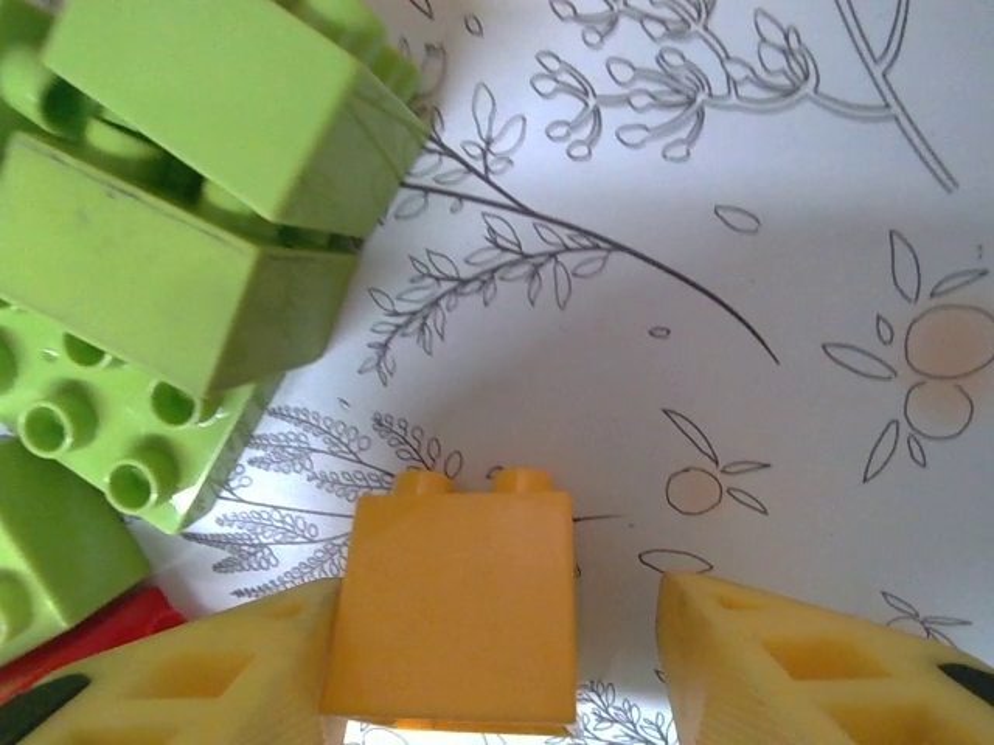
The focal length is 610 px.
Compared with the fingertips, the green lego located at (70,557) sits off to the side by 0.07 meters to the left.
